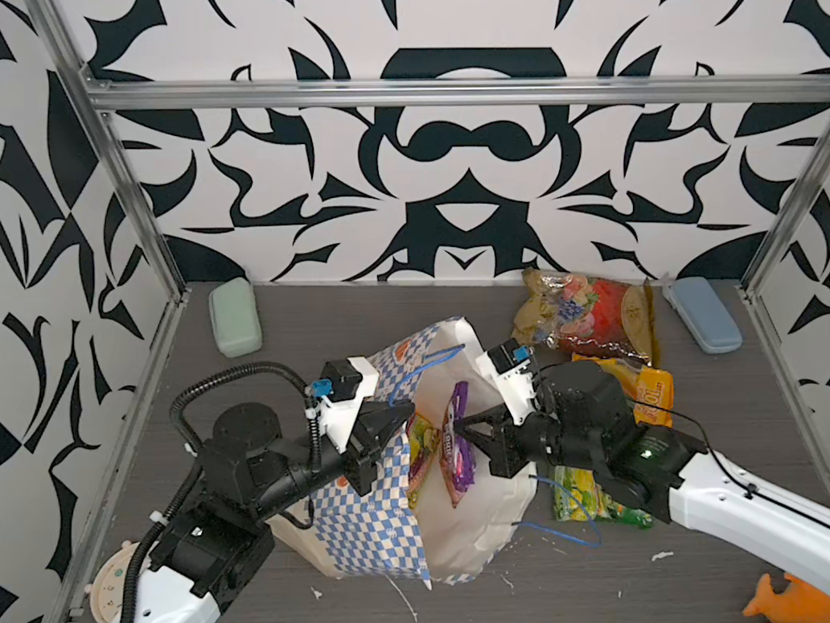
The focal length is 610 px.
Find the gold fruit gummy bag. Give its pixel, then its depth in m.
(555, 310), 1.142 m
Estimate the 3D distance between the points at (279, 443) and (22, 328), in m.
0.547
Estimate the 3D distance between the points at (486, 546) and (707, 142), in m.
0.769
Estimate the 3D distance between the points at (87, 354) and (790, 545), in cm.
100.5
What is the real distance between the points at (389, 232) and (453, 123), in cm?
25.9
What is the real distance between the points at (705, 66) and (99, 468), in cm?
118.0
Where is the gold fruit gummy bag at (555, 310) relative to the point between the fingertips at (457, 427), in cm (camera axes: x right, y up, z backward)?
19.5, 16.9, -37.7
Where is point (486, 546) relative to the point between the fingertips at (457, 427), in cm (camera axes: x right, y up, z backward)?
3.7, -14.7, 1.1
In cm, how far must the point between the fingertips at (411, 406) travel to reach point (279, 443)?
19.4
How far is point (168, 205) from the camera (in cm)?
114.2
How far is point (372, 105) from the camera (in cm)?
99.3
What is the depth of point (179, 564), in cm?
51.4
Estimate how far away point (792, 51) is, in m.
0.922
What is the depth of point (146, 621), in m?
0.479
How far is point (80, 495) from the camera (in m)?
0.964
